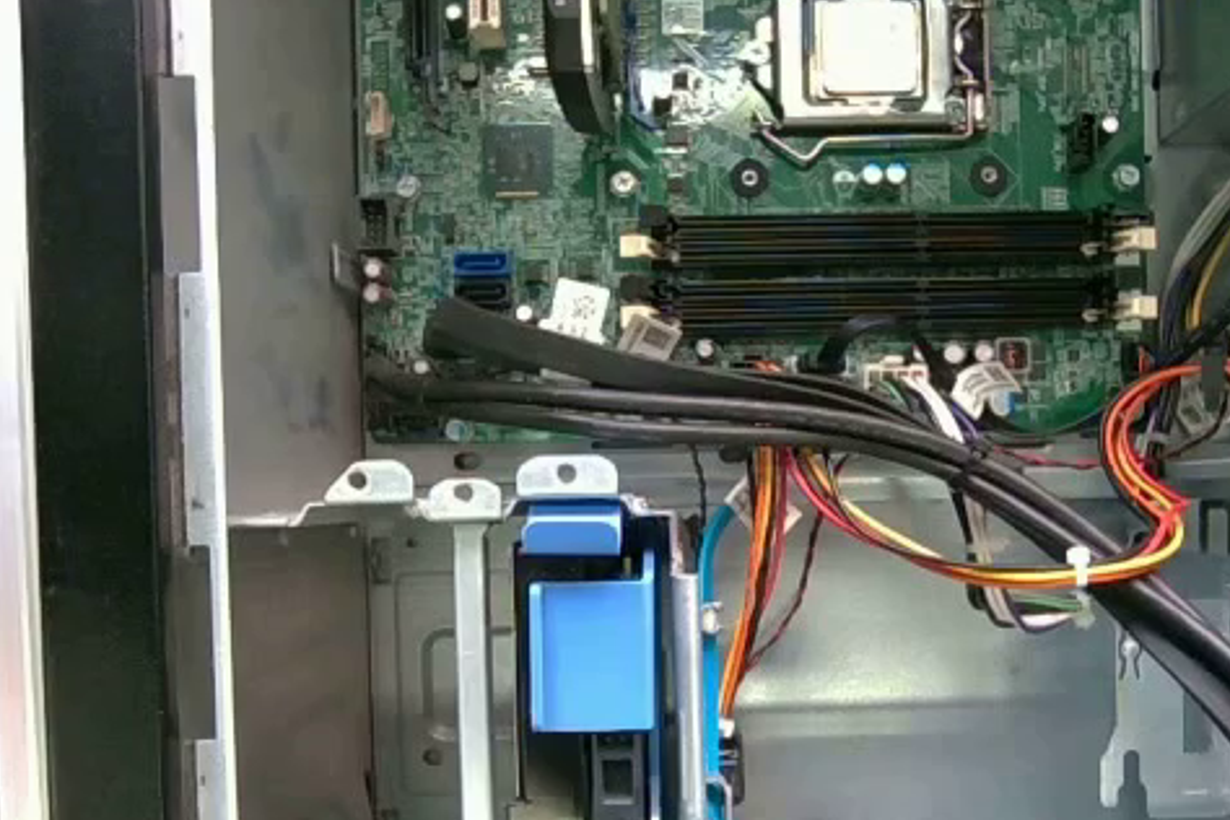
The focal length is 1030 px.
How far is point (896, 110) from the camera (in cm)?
31.6
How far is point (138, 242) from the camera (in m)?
0.160
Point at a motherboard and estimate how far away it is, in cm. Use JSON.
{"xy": [699, 123], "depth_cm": 31.9}
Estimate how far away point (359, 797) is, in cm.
30.3
